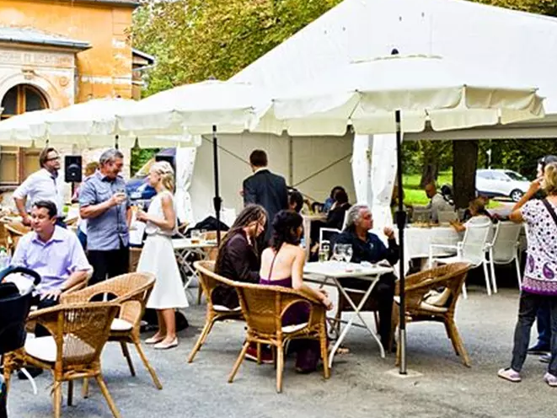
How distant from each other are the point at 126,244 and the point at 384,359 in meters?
2.40

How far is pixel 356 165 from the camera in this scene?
40.5 feet

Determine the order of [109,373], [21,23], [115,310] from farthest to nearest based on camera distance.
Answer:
[21,23]
[109,373]
[115,310]

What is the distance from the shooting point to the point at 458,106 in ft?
21.3

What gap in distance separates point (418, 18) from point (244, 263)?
247 inches

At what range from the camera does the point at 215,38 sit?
1657 cm

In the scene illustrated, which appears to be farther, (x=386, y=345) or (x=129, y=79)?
(x=129, y=79)

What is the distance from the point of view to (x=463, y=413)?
5.56 metres

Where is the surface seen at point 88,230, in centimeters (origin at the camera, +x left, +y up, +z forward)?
(162, -18, 746)

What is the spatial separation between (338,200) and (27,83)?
42.0ft

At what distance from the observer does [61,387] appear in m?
5.44

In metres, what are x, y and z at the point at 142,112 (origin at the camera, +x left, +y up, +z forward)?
(1.50, 1.07, 9.67)

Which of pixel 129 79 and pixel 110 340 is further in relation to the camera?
pixel 129 79

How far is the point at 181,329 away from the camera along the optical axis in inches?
322

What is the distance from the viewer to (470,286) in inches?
453

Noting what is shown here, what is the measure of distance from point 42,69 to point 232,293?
58.0 ft

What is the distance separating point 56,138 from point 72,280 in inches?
327

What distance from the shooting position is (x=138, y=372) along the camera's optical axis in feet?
21.4

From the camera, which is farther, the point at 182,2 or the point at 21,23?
the point at 21,23

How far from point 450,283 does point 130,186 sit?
539cm

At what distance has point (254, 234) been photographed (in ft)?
22.2

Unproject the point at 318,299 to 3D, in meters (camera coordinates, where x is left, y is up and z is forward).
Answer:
(-0.27, -0.62, 6.04)

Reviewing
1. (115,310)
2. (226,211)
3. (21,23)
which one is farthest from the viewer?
(21,23)
